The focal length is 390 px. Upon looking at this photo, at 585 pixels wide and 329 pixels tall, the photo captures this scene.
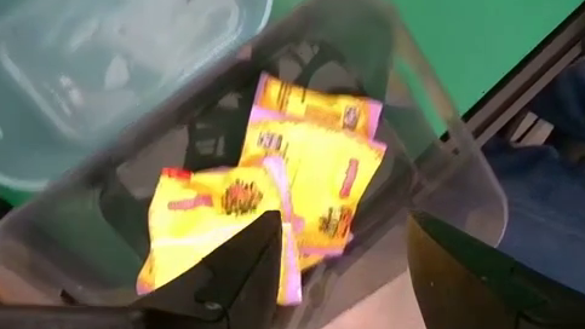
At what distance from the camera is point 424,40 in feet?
0.786

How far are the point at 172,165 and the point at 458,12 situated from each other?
0.651 ft

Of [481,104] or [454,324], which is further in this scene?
[481,104]

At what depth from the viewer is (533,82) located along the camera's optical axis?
0.827 ft

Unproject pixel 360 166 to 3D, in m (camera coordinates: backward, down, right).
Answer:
(-0.222, 0.001, 0.038)

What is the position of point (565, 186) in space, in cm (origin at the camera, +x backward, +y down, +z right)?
(-43.7, 2.5, 30.7)

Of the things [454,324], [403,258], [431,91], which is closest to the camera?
[454,324]

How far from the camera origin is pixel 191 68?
227 mm

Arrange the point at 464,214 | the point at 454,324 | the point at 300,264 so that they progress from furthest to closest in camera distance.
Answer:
the point at 300,264 > the point at 464,214 > the point at 454,324

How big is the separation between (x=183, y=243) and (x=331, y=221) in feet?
0.274

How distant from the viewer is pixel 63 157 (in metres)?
0.211

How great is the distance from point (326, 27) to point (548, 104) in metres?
0.460

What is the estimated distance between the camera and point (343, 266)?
24.9 centimetres

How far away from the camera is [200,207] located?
0.659ft

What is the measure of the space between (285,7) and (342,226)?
0.133m

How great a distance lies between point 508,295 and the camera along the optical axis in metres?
0.060

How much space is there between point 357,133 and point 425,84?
0.209 ft

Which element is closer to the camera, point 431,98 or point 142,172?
point 431,98

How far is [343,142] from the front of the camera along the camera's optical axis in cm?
22.0

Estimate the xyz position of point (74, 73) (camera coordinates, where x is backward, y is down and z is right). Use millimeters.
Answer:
(-221, -52, -124)

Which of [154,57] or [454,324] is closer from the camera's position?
[454,324]

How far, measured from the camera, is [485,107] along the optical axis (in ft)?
0.829

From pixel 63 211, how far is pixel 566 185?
48.9cm
